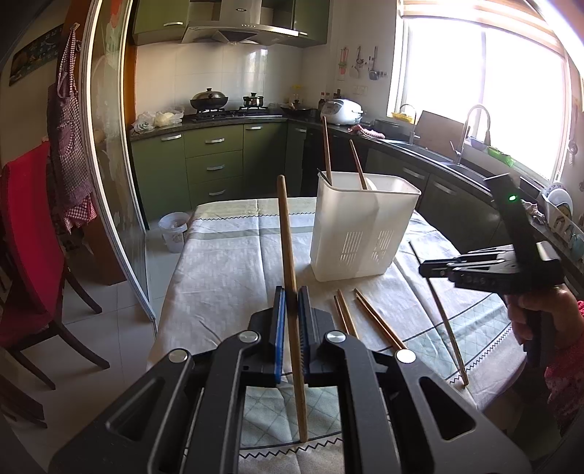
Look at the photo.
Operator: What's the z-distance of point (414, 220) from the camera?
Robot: Depth: 53.6 centimeters.
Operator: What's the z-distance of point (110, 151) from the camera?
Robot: Depth: 75.8 centimeters.
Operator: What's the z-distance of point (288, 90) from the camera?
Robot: Depth: 206.1 centimeters.
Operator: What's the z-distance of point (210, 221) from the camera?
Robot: Depth: 46.4 centimeters.
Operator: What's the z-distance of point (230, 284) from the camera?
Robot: Depth: 32.7 centimeters.
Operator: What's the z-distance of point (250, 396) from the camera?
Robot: Depth: 19.3 centimeters.
